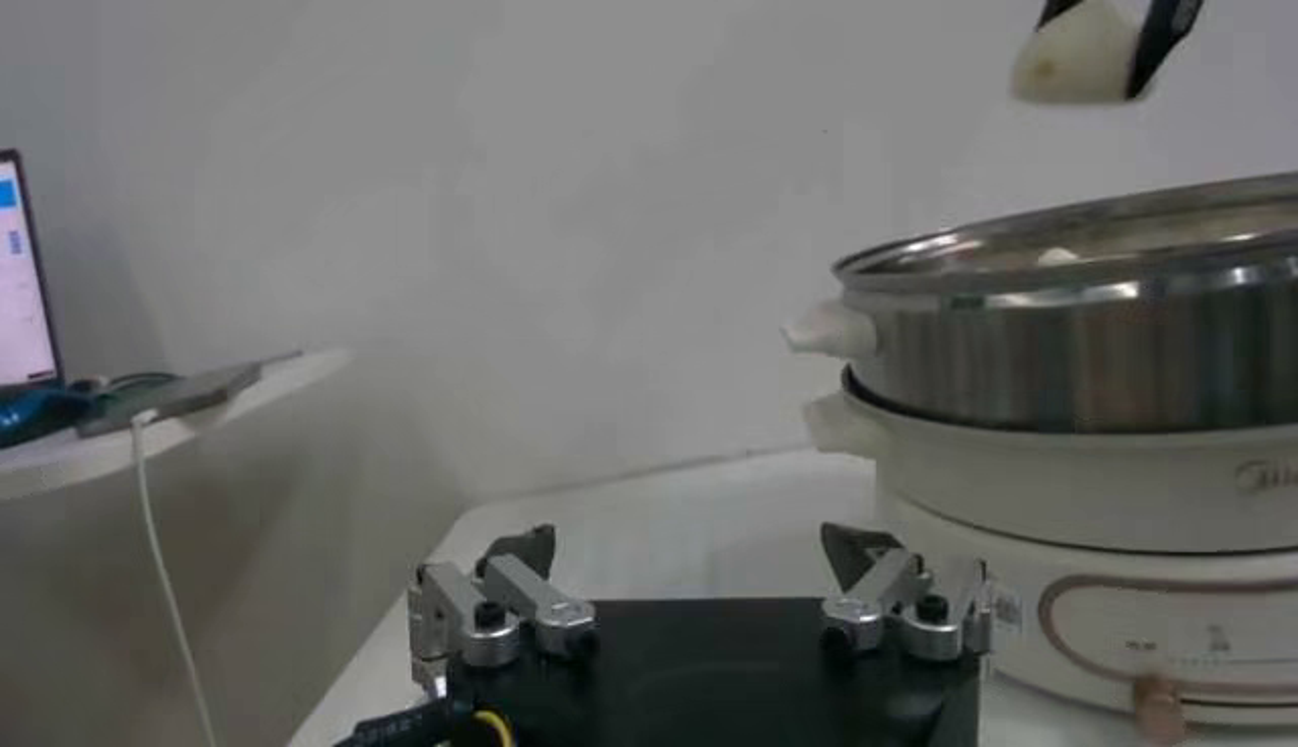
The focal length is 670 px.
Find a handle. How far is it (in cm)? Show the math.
Pixel: (836, 333)
Endpoints: (781, 329), (875, 329)
Apparent size = 875 - 781 = 94 px
True size ≈ 5.3 cm
Distance = focal length × true size / apparent size = 670 × 5.3 / 94 = 37.8 cm
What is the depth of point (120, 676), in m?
0.847
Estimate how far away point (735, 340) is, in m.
0.721
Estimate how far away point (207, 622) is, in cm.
82.7
